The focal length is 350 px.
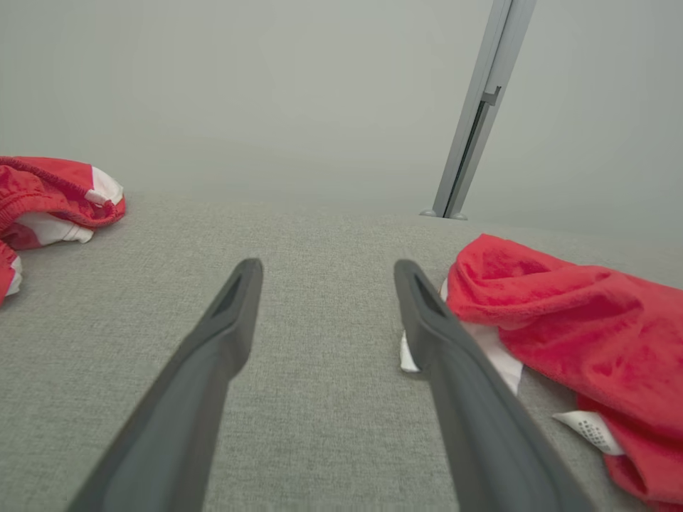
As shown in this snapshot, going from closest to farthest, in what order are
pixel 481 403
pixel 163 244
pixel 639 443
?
pixel 481 403
pixel 639 443
pixel 163 244

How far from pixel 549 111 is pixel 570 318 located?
0.590 m

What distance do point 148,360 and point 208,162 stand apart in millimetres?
572

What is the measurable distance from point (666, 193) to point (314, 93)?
2.598 feet

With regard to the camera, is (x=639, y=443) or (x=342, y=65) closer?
(x=639, y=443)

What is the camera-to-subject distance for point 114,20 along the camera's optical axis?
559mm

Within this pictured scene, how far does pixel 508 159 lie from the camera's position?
0.712 m

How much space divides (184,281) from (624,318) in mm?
315

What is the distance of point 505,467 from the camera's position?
5.5cm

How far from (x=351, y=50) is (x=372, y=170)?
8.80 inches

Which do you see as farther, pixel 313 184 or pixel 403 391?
pixel 313 184

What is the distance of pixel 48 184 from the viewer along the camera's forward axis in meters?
0.302

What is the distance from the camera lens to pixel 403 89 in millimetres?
632

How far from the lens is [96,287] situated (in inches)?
10.32

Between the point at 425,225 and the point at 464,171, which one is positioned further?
the point at 464,171

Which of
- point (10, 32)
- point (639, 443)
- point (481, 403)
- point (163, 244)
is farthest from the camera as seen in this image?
point (10, 32)

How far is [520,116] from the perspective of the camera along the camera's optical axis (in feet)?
2.176

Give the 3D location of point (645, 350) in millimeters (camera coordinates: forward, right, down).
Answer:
(224, 200, 63)

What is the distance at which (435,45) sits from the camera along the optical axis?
59.1 centimetres

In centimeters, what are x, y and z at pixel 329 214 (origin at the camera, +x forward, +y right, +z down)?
(41.4, -1.4, -5.0)

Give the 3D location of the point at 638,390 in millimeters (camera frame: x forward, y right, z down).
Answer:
(196, 171, 78)

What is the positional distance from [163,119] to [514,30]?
2.159ft

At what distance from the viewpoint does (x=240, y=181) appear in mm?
727
